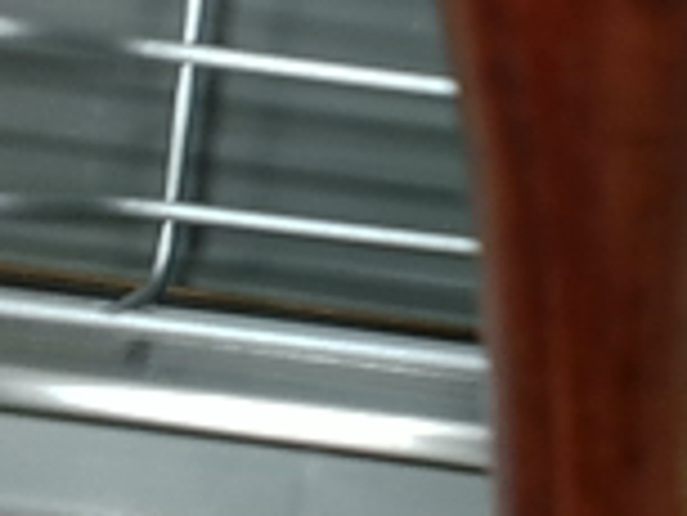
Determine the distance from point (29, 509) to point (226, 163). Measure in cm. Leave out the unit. 9.8
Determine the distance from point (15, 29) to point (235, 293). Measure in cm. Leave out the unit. 7.3
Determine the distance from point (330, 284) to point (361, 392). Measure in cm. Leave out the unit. 7.0
